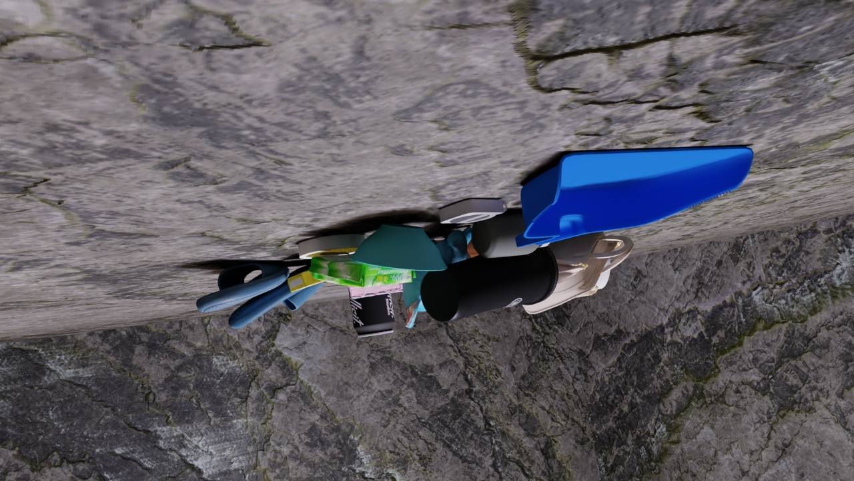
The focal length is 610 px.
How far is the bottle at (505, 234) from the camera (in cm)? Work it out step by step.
Opposite edges: (473, 247), (525, 227)
Physical size ~ 7.6 cm
Size in pixels = sqrt((525 - 473)**2 + (247 - 227)**2) = 56 px
Distance from the camera = focal length * physical size / size in pixels = 610 * 7.6 / 56 = 82.8 cm
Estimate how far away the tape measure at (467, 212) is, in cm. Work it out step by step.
Opposite edges: (439, 218), (505, 202)
Physical size ~ 8.1 cm
Size in pixels = sqrt((505 - 439)**2 + (218 - 202)**2) = 68 px
Distance from the camera = focal length * physical size / size in pixels = 610 * 8.1 / 68 = 72.7 cm
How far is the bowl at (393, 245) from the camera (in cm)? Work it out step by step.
Opposite edges: (351, 256), (446, 266)
Physical size ~ 11.9 cm
Size in pixels = sqrt((446 - 351)**2 + (266 - 256)**2) = 96 px
Distance from the camera = focal length * physical size / size in pixels = 610 * 11.9 / 96 = 75.6 cm
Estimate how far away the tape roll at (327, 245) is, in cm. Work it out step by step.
Opposite edges: (297, 248), (363, 240)
Physical size ~ 9.2 cm
Size in pixels = sqrt((363 - 297)**2 + (248 - 240)**2) = 66 px
Distance from the camera = focal length * physical size / size in pixels = 610 * 9.2 / 66 = 85.0 cm
